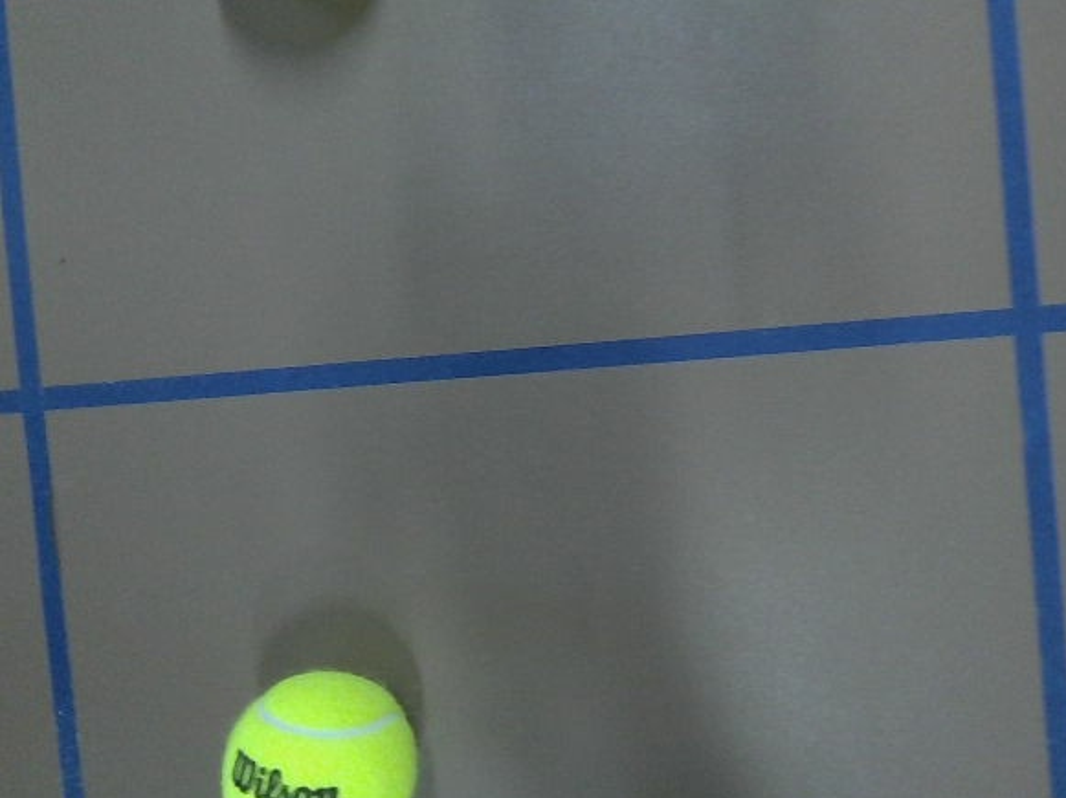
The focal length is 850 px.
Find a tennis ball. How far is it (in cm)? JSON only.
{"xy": [320, 756], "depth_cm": 28.9}
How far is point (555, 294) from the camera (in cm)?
33.4
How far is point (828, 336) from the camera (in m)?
0.324
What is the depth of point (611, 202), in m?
0.330
